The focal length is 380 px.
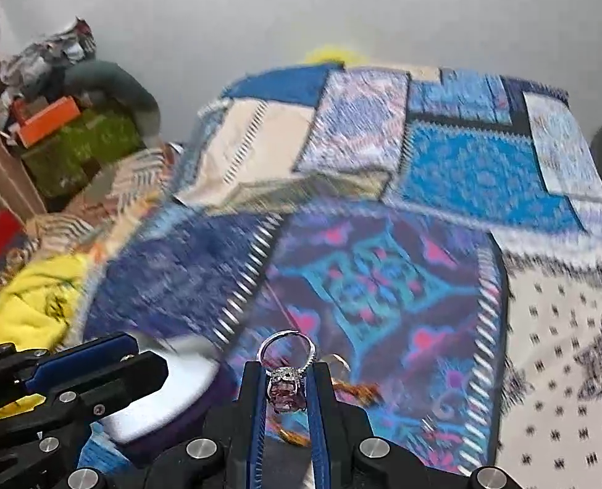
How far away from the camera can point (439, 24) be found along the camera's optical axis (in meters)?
1.146

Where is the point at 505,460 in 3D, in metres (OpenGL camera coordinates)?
(0.125, -0.124, -0.176)

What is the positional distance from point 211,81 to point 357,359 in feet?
5.138

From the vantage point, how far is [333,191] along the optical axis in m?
0.449

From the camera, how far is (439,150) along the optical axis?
57.6cm

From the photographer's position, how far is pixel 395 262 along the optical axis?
30.6 centimetres

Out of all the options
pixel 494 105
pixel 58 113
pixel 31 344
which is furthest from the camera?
pixel 58 113

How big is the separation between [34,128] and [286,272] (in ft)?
4.988

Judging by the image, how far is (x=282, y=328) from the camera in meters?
0.288

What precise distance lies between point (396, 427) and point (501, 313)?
4.44 inches

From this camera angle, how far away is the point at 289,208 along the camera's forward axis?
1.284 feet

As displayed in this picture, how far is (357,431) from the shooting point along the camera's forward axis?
8.3 cm

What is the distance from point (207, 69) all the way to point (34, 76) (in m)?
0.798

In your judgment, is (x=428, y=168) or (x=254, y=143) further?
(x=254, y=143)

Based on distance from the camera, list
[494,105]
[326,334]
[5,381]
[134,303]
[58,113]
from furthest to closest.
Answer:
1. [58,113]
2. [494,105]
3. [134,303]
4. [326,334]
5. [5,381]

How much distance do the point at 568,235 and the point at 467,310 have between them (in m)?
0.224

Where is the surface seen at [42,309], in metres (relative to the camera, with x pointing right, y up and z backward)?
(-0.396, -0.092, -0.482)

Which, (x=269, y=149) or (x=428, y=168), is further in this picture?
(x=269, y=149)

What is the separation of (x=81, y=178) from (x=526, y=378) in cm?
170.0

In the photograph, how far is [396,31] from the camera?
1.217 m

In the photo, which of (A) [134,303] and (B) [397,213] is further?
(B) [397,213]

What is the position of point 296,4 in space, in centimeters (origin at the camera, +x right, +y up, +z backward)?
(-0.5, 91.0, -123.7)

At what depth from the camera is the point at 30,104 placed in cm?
126.1
